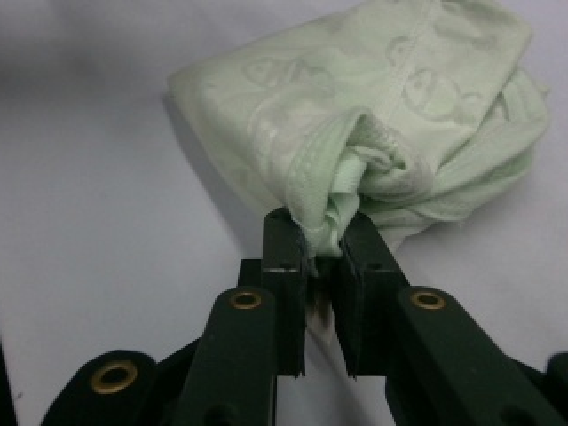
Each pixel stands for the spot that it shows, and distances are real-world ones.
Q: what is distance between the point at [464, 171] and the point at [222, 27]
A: 0.146 metres
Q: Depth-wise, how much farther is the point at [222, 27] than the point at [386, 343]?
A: 0.119 metres
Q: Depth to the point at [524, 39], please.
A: 0.133 metres
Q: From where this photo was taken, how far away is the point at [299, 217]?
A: 0.086 metres
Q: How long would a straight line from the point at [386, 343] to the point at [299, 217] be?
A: 0.032 metres
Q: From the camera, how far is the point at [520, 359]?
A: 0.107 metres
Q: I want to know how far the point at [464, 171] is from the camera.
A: 0.101 metres
